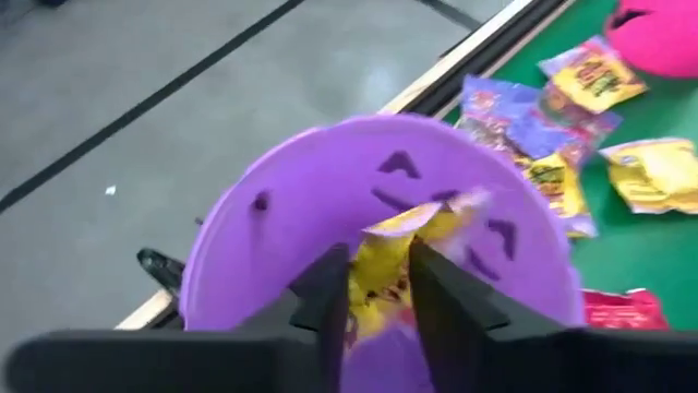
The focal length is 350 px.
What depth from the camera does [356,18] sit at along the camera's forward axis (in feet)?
5.377

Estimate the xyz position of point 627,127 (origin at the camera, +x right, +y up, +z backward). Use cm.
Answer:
(25.5, 6.7, -32.2)

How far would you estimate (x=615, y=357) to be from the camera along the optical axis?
0.036m

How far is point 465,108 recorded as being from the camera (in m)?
0.322

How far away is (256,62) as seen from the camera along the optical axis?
1.596 metres

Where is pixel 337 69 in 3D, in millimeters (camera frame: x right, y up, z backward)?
(-59, 561, -1521)

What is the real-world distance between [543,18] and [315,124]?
42.96 inches

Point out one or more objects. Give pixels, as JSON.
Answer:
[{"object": "crinkly yellow candy packet", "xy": [382, 268]}]

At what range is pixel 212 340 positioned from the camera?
1.36 inches

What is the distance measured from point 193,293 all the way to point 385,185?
0.134m

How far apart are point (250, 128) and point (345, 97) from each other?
40.9cm

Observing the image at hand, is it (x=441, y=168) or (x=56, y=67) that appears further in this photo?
(x=56, y=67)

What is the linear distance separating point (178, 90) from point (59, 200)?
2.161 ft

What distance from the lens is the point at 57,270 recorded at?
1283mm

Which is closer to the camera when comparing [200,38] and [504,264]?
[504,264]

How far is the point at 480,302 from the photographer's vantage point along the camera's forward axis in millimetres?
68

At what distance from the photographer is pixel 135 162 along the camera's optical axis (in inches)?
56.77

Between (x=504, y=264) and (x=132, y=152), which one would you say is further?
(x=132, y=152)
